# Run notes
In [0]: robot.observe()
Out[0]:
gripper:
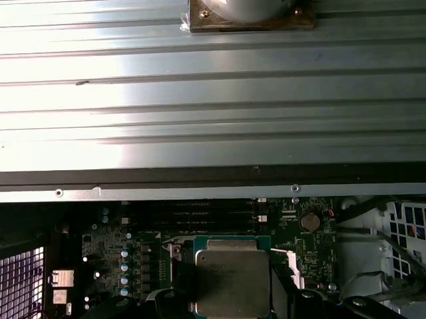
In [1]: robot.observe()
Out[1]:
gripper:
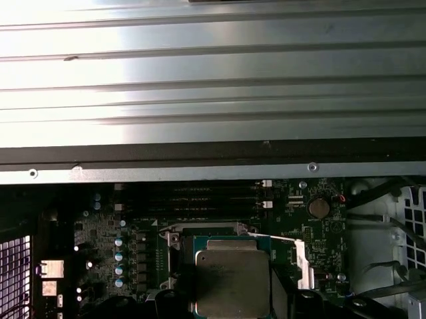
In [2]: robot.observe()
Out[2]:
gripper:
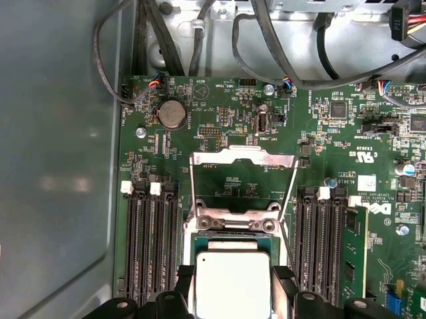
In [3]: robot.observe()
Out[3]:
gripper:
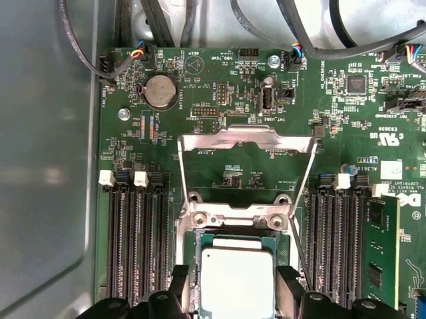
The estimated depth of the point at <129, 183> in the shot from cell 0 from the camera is 15 cm.
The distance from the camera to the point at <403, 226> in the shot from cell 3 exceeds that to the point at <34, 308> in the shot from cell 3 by 4 cm.
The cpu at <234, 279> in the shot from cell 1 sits 13 cm from the camera.
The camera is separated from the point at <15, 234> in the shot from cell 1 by 22 cm.
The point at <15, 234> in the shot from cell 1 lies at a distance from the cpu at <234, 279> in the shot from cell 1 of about 19 cm.
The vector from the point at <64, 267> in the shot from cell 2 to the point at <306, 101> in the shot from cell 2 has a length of 19 cm.
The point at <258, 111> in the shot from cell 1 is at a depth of 31 cm.
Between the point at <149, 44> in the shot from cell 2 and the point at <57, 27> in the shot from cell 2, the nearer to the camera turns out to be the point at <57, 27> in the shot from cell 2.
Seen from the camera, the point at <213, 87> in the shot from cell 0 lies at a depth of 34 cm.
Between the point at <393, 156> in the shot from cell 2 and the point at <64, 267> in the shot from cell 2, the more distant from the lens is the point at <393, 156> in the shot from cell 2.
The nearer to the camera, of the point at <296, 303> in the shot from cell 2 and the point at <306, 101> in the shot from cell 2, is the point at <296, 303> in the shot from cell 2.
